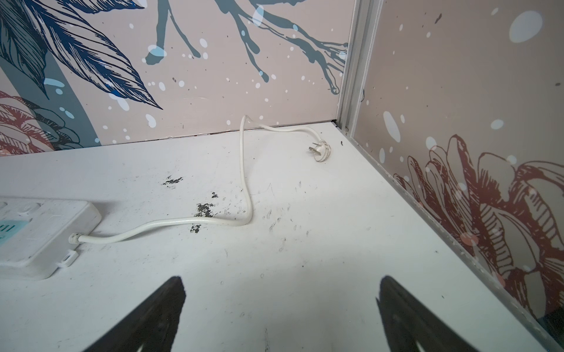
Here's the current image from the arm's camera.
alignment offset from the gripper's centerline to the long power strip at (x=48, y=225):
left by 24.5 cm and down by 5.4 cm
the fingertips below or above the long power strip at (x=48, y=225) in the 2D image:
below
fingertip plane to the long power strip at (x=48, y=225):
10.5 cm
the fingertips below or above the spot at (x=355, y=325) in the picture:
above
